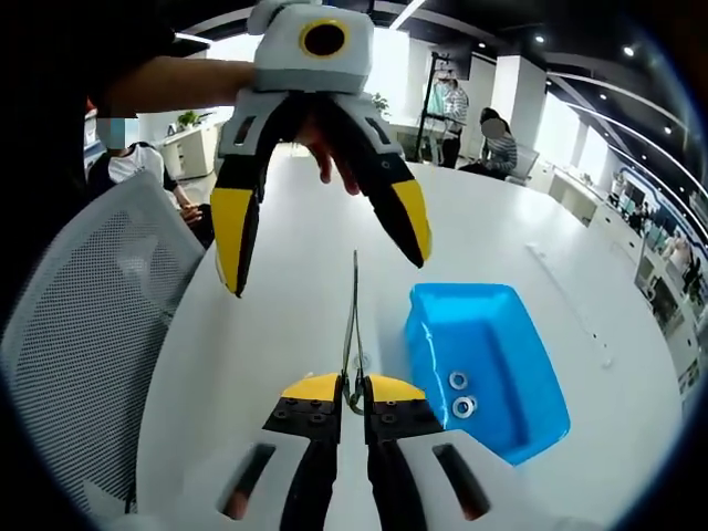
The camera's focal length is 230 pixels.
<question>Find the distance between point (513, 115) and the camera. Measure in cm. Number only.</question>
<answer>255.7</answer>
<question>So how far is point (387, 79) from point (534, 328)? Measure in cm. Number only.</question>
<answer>397.9</answer>
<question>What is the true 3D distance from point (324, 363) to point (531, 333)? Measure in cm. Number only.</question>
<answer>19.7</answer>
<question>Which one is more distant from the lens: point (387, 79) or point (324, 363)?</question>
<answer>point (387, 79)</answer>
